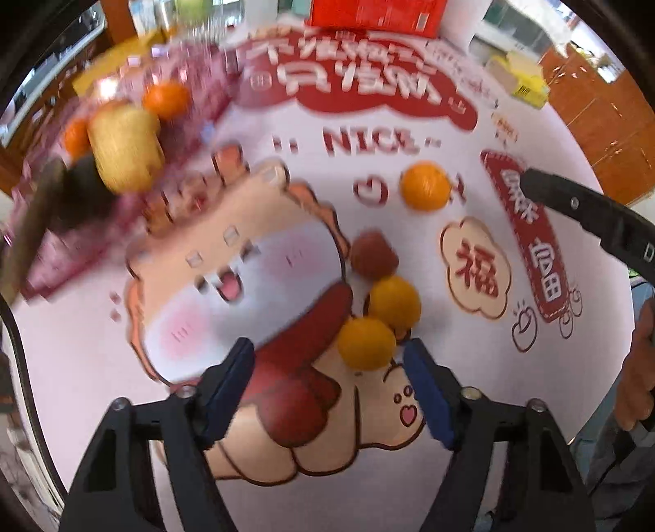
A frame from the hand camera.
further back: the spot at <487, 173> or the dark red fruit at <373, 254> ... The spot at <487, 173>.
distance from camera to the small yellow-orange fruit at <365, 343> ... 13.6 centimeters.
proximity winner the spot at <126, 343> vs the spot at <133, 143> ... The spot at <133, 143>.
